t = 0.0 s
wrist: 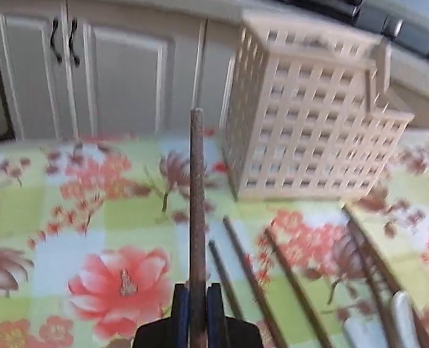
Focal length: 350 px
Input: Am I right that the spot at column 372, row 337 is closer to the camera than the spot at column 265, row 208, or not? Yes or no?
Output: Yes
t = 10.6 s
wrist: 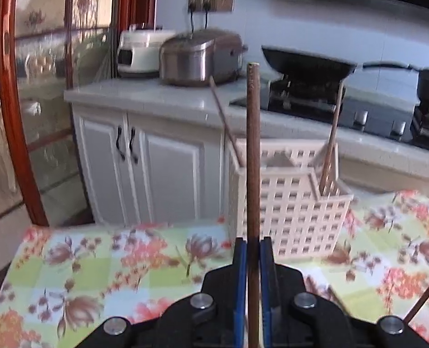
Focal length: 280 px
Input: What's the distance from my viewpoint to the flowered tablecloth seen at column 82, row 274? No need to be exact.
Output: 33 cm
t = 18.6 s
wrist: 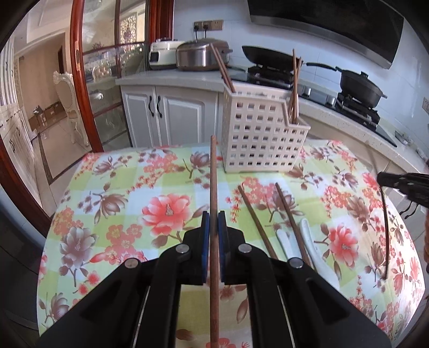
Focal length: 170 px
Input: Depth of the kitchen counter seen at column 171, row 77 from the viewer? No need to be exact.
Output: 65 cm
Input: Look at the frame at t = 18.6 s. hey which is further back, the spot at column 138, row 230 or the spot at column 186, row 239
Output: The spot at column 138, row 230
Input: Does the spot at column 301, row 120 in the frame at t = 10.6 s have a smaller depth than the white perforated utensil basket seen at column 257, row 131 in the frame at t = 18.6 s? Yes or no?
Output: No
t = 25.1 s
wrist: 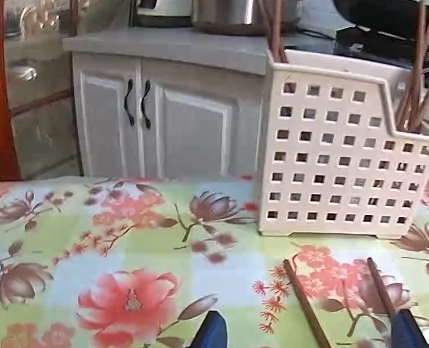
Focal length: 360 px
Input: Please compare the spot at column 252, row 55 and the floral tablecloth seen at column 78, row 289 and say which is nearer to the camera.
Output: The floral tablecloth seen at column 78, row 289
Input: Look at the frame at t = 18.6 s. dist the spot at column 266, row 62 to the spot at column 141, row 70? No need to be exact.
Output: 113 cm
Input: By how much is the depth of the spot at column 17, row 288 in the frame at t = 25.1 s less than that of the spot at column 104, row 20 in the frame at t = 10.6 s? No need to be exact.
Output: 101 cm
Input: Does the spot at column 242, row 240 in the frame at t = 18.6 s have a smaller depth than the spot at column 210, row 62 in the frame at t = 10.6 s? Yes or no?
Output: Yes
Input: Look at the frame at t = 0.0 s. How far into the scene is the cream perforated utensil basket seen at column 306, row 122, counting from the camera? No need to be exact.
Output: 26 cm
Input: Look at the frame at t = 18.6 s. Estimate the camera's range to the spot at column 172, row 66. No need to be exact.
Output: 92 cm
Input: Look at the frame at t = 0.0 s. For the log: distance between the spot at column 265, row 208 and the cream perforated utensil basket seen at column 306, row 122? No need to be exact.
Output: 9 cm
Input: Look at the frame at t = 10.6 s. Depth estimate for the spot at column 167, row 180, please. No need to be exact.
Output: 92 cm
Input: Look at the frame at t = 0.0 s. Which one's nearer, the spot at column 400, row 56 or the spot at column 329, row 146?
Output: The spot at column 329, row 146
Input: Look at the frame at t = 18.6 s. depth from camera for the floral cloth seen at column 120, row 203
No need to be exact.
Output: 24 cm
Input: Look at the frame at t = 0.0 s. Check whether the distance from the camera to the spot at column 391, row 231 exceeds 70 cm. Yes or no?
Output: No
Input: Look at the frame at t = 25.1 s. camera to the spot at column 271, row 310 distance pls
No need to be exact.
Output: 23 cm
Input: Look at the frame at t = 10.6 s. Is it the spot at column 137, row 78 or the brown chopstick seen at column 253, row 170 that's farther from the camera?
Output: The spot at column 137, row 78
